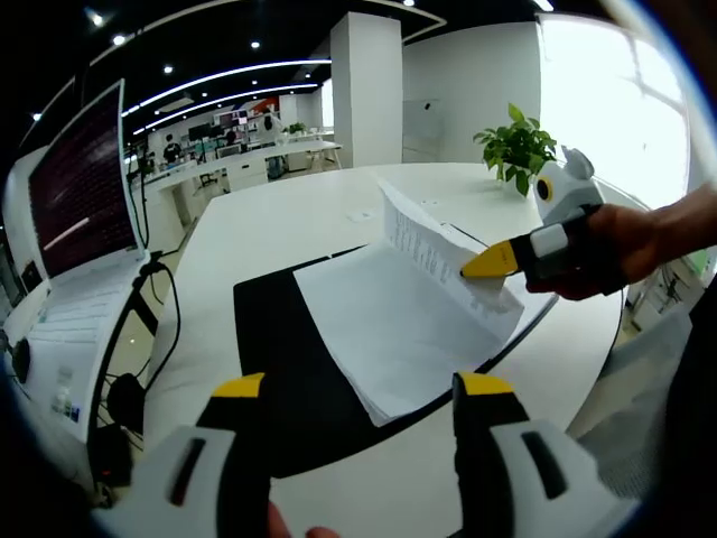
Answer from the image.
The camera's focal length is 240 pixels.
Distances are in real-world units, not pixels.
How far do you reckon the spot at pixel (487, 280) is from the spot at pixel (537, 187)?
0.132 m.
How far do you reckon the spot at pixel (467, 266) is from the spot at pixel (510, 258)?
0.038 m.
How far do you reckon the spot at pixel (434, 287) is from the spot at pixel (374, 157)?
2.896 m.
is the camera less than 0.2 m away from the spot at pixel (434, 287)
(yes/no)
No.
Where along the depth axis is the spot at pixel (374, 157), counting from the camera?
2.836 m.
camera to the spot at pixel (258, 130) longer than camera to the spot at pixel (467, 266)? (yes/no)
Yes.
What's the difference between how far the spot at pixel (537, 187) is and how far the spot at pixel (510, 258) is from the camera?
0.035 m.
